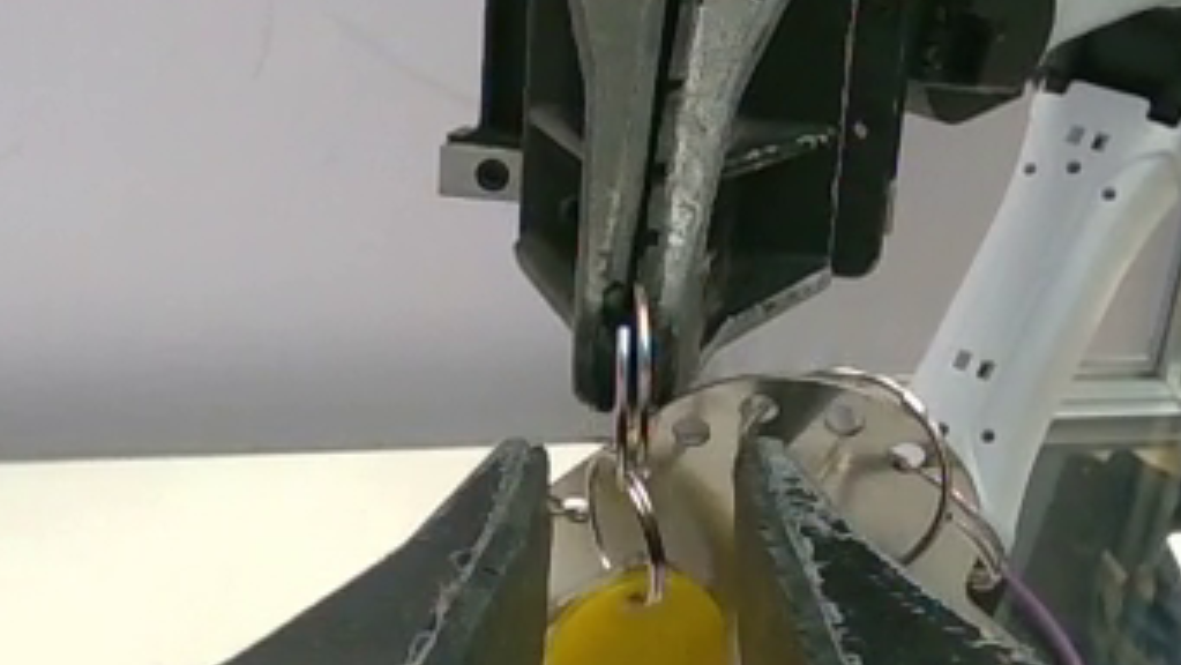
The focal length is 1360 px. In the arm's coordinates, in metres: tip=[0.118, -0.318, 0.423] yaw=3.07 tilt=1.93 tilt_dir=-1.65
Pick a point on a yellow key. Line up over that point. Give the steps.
Yellow key: at (632, 659)
Going straight down, the gripper lands: below the image
Gap right in the image: about -0.003 m
Gap up in the image: about 0.020 m
Image right, in the arm's axes = (cos(yaw), sin(yaw)) = (cos(3.07), sin(3.07)) = (-0.997, 0.072)
Image up, in the arm's axes = (-sin(yaw), cos(yaw)) = (-0.072, -0.997)
Move = gap right * image right + gap up * image up = -0.003 * (-0.997, 0.072) + 0.020 * (-0.072, -0.997) = (0.002, -0.020) m
Goal = tip + move = (0.118, -0.318) + (0.002, -0.020) = (0.120, -0.338) m
Distance to move = sqrt(0.002^2 + (-0.020)^2) = 0.02010 m
Lined up already (within 0.02 m)? 0.02010 >= 0.02, so no
